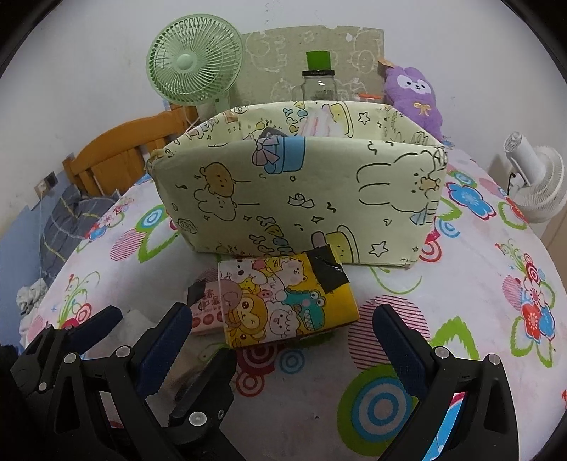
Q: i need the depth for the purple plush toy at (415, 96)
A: 33.9 centimetres
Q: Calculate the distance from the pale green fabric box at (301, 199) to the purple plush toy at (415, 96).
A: 47.2 centimetres
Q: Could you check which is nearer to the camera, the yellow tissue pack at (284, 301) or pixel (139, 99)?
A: The yellow tissue pack at (284, 301)
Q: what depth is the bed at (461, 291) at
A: 12.7 centimetres
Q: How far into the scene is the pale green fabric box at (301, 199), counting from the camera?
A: 12.4 centimetres
